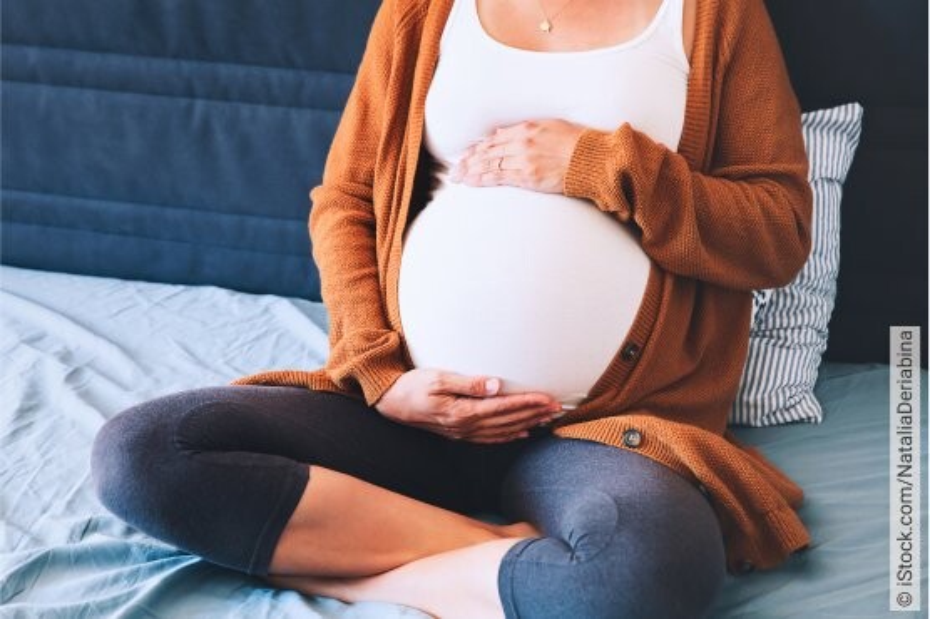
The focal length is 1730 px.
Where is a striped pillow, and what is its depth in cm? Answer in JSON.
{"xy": [807, 295], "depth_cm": 225.1}
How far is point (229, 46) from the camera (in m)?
2.545
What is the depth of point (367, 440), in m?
1.965
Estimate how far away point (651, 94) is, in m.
1.989
